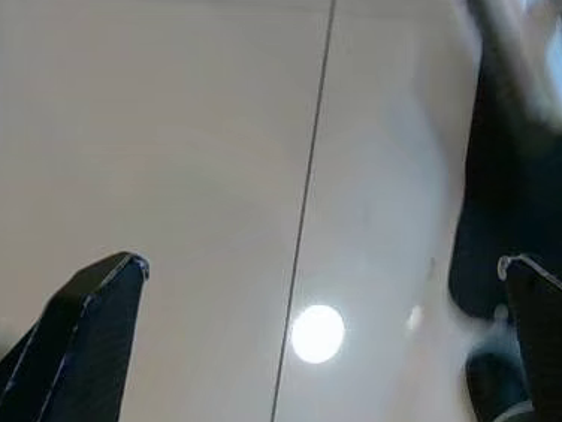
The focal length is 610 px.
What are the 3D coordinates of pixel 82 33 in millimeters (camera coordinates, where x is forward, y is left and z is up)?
(798, 262, 234)

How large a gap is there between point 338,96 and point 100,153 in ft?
1.029

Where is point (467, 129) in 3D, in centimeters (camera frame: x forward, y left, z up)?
(66.1, -20.3, 8.9)

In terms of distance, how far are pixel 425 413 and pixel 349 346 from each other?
0.105 metres

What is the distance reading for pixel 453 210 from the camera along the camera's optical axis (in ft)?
2.165

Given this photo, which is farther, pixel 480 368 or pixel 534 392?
pixel 480 368

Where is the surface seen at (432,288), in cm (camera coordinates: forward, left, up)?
(65.9, -16.4, -8.3)

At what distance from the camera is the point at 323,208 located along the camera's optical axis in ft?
2.273

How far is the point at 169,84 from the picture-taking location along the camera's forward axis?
0.767 m

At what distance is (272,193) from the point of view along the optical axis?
0.710 m

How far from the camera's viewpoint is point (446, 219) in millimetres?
662

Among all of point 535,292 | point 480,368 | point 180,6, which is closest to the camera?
point 535,292

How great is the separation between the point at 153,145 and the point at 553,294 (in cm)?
70.6

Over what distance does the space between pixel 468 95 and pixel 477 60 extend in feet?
0.131

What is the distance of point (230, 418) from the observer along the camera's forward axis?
694 millimetres

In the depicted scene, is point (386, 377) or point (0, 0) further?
point (0, 0)

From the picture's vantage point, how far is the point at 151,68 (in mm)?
776

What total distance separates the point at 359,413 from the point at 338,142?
0.300 metres

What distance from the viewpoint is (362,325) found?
672 mm

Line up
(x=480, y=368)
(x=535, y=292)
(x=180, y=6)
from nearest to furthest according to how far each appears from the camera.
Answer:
(x=535, y=292), (x=480, y=368), (x=180, y=6)

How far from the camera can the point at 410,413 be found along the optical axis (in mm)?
652

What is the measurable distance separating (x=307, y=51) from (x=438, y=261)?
28.6 cm

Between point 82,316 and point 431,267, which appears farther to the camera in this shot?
point 431,267
